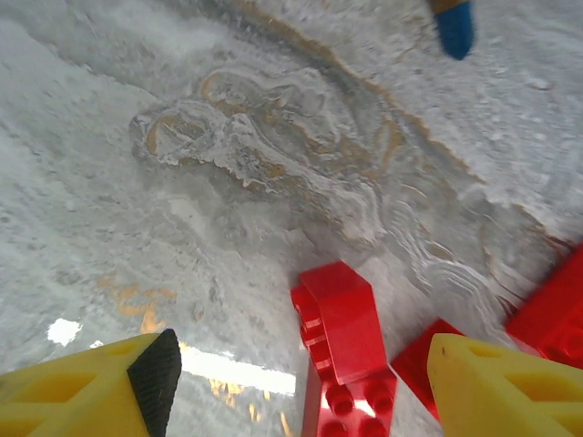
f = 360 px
distance camera the red brick at <342, 329>
Use millimeters. -> 119 mm.
distance camera the spot at pixel <77, 44>
Use millimeters. -> 117 mm.
At what distance from the camera does the spot at pixel <195, 196> appear, in millimeters? -> 132 mm.
Depth of the spot at pixel <219, 106> from the viewer, in millimeters? -> 129 mm.
How far is the spot at pixel <516, 373> from me, looking through this camera, in millimeters? -> 68 mm.
